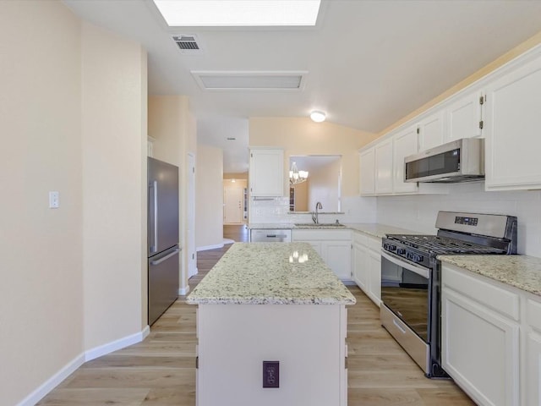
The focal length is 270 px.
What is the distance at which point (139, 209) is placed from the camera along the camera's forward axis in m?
2.32

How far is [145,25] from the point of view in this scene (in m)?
2.12

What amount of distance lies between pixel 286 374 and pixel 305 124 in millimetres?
3845

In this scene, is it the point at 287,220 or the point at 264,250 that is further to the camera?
the point at 287,220

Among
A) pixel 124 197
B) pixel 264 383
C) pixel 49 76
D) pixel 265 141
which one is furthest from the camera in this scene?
pixel 265 141

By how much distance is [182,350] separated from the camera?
2268mm

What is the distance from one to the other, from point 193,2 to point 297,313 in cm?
219

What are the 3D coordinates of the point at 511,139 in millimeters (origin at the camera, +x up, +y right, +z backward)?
(388, 1489, -1649)

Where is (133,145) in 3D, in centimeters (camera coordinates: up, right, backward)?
(50, -117, -230)

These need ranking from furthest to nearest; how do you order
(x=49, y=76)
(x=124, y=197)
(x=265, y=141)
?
(x=265, y=141)
(x=124, y=197)
(x=49, y=76)

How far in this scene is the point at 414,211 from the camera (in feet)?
10.8

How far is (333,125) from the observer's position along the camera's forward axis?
4387 mm

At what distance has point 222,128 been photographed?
16.4 feet

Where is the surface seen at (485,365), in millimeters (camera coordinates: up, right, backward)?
(-916, 1212, -1506)

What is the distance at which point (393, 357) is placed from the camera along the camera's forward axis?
2168 millimetres

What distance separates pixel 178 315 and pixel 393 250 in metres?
2.32

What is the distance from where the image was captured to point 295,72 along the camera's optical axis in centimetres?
275

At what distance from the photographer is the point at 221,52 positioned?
2436mm

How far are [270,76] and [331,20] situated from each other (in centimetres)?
97

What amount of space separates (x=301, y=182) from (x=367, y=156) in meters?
1.10

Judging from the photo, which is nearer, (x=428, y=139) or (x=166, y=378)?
(x=166, y=378)

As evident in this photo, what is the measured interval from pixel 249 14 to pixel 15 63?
154cm

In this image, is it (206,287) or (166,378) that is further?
(166,378)
